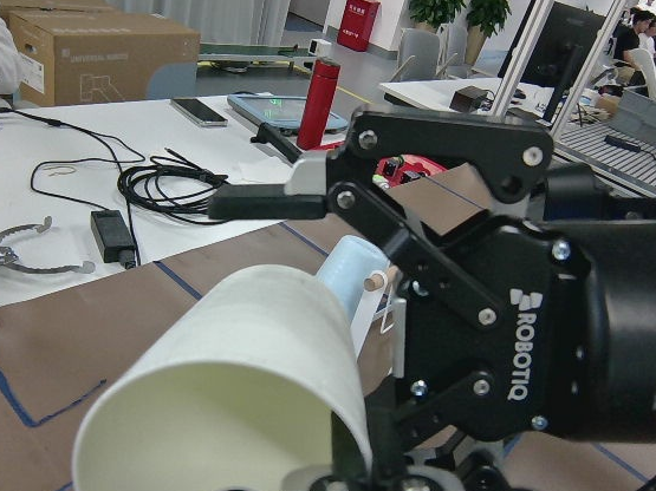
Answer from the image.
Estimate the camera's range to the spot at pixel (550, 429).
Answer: Approximately 17.6 cm.
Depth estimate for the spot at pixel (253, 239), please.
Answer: Approximately 84.5 cm.
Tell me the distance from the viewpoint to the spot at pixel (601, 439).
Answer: Approximately 16.6 cm.
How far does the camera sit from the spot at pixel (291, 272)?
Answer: Approximately 18.4 cm.
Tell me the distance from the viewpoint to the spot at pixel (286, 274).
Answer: Approximately 18.0 cm.
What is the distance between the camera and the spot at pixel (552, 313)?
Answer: Approximately 17.1 cm.
